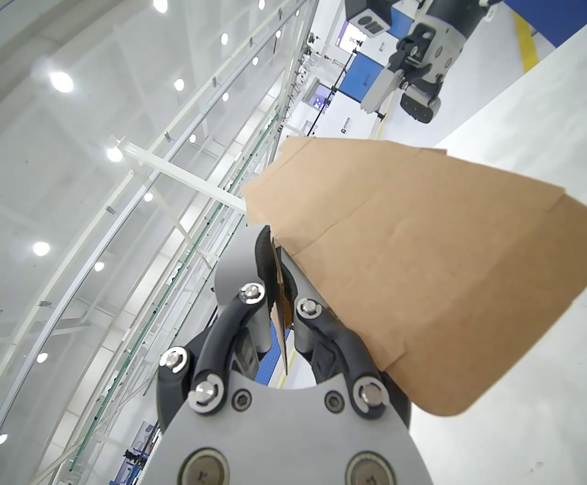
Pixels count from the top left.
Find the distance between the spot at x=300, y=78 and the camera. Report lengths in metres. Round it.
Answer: around 6.0 m
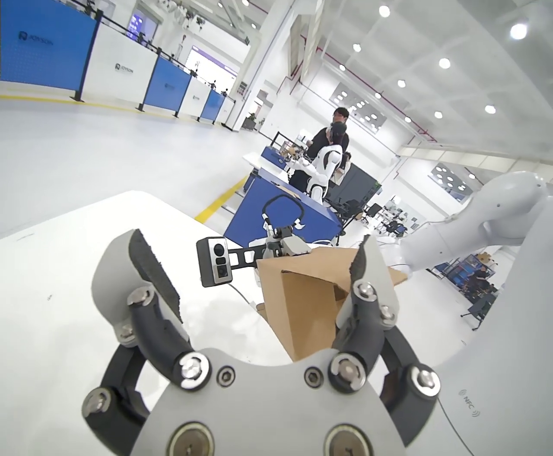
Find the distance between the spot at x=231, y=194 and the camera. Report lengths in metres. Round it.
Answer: around 2.9 m
